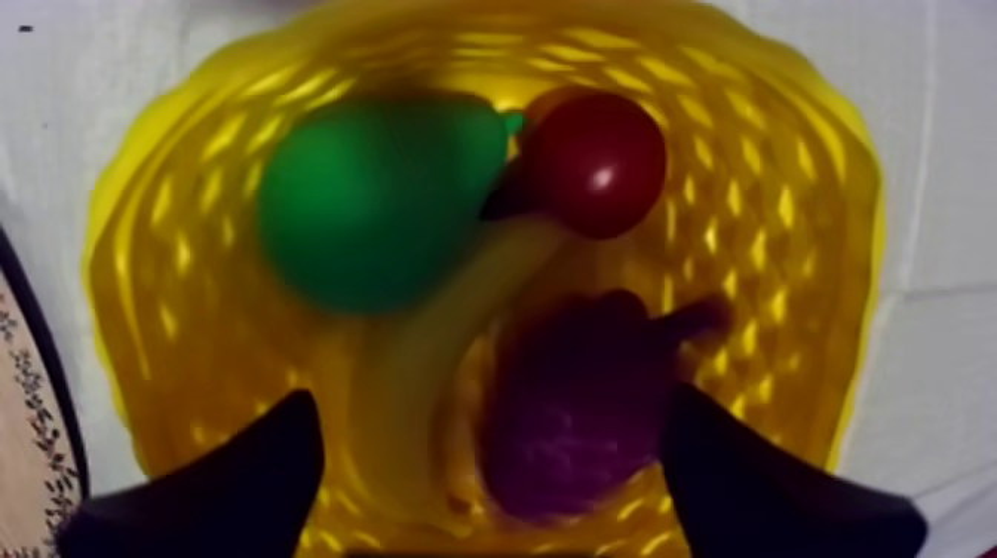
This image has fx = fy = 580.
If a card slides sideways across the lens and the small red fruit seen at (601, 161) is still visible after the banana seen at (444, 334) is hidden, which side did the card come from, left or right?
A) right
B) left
B)
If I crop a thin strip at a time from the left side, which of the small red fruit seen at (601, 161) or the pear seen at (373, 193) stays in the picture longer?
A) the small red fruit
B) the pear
A)
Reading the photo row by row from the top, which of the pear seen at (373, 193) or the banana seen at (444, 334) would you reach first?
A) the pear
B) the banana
A)
